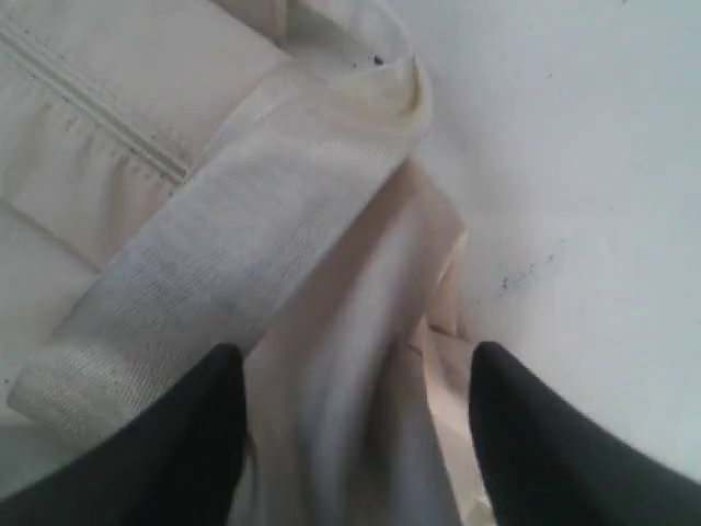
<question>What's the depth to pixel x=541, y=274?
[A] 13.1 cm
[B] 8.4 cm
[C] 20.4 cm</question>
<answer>[C] 20.4 cm</answer>
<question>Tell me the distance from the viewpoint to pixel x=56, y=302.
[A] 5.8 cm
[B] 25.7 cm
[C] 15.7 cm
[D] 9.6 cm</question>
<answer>[C] 15.7 cm</answer>
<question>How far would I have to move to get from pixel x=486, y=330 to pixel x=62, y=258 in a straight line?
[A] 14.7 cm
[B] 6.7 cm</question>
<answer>[A] 14.7 cm</answer>
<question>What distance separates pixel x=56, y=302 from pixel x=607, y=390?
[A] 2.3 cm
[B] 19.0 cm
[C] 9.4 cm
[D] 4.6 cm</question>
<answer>[B] 19.0 cm</answer>
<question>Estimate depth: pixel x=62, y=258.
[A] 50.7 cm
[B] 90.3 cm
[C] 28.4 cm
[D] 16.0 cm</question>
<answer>[D] 16.0 cm</answer>
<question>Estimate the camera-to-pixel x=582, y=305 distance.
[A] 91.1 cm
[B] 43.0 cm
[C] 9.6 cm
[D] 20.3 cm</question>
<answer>[D] 20.3 cm</answer>
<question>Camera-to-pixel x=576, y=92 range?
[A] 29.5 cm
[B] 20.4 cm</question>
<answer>[B] 20.4 cm</answer>
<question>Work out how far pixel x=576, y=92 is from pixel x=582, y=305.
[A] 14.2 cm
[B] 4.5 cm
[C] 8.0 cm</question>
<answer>[C] 8.0 cm</answer>
